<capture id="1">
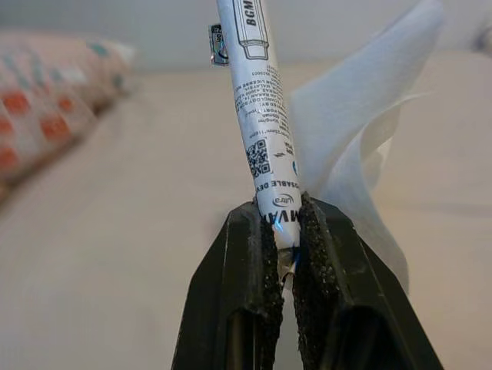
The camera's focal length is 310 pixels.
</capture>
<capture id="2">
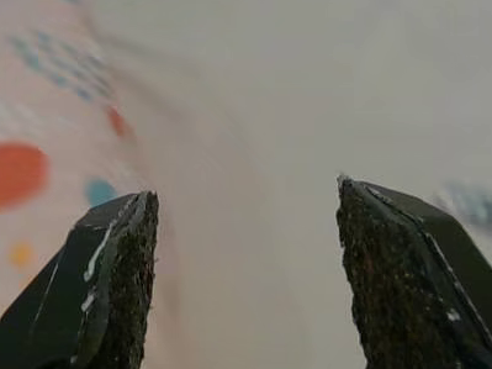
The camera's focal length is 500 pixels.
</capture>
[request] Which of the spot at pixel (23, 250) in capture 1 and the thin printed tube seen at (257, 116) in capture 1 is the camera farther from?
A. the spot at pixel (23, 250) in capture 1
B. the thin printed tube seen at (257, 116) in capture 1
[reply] A
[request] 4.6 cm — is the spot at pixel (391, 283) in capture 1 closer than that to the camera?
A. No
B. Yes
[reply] A
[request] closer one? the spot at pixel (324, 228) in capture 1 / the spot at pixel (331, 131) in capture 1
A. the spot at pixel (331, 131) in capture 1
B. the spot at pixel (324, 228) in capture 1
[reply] B
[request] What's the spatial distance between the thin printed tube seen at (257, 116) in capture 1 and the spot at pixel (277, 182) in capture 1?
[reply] 2.5 cm.
